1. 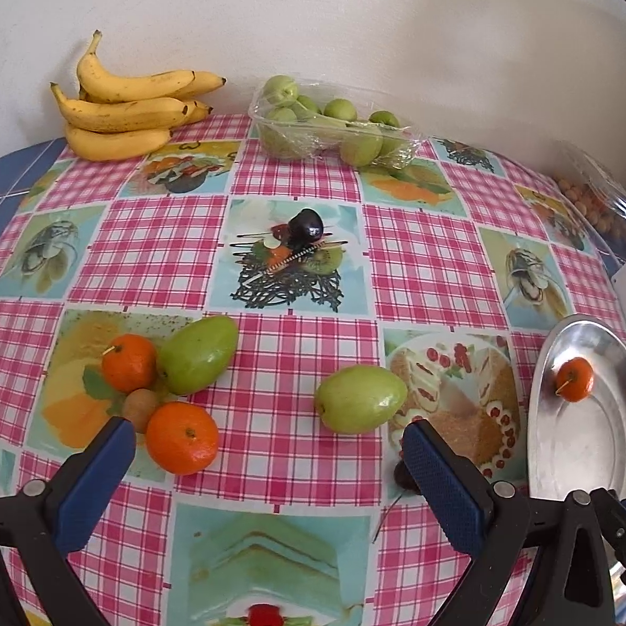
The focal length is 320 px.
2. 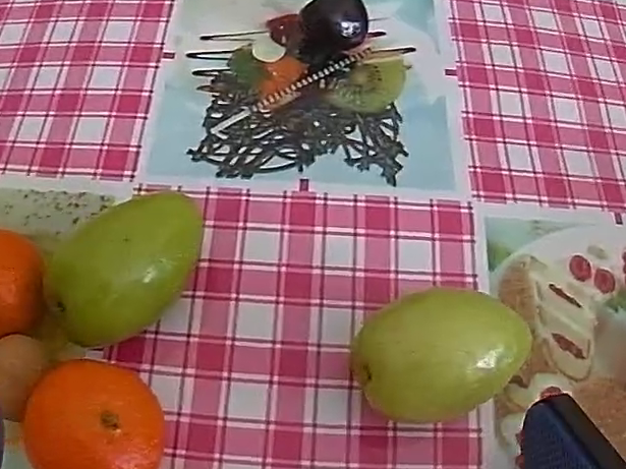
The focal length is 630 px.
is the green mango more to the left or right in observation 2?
Left
